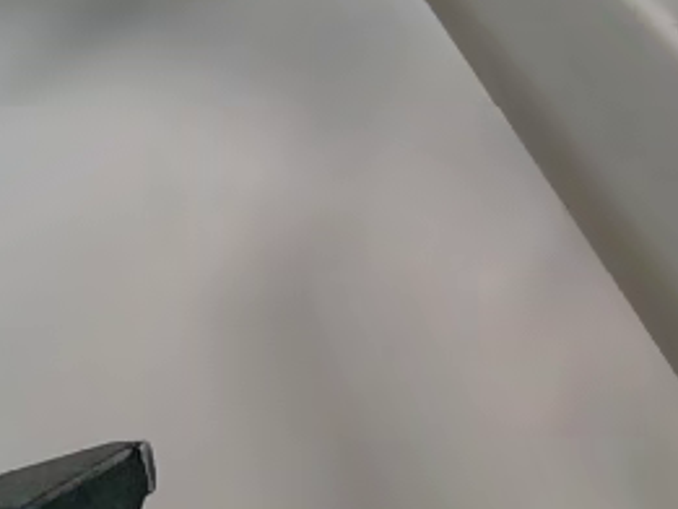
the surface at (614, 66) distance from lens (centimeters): 10.6
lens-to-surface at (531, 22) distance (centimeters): 11.7
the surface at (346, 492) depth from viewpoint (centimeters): 18.6
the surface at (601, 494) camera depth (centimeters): 19.5
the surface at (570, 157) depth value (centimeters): 10.9
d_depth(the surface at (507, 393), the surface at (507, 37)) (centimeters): 9.3
